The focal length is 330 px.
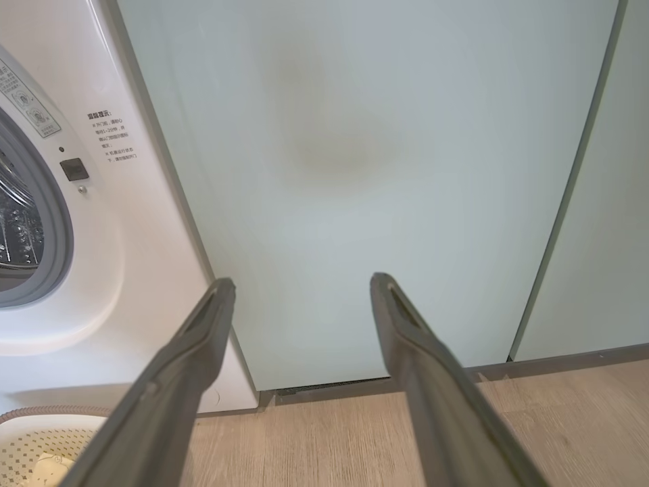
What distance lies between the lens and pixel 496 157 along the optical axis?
34.9 centimetres

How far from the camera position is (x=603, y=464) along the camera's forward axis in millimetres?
487

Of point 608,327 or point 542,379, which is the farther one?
point 542,379

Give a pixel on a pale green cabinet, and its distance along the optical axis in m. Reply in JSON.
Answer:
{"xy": [359, 170], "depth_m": 0.341}

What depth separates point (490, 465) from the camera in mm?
58

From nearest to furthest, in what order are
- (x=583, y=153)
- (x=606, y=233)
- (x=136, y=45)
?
(x=136, y=45), (x=583, y=153), (x=606, y=233)

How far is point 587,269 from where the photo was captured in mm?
450

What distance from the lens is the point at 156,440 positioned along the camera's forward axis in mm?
60

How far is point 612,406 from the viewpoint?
55.6 centimetres

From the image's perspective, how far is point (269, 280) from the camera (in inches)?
16.14

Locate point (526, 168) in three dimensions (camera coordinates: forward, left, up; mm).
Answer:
(360, -213, 79)

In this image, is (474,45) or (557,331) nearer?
(474,45)

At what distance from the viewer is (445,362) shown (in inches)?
2.99

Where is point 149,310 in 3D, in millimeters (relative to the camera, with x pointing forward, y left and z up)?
(421, 229, -88)

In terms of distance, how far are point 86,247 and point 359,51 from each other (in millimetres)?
370

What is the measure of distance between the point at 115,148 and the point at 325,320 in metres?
0.322

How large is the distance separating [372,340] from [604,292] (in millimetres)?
332

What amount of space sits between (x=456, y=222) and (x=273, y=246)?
0.211m
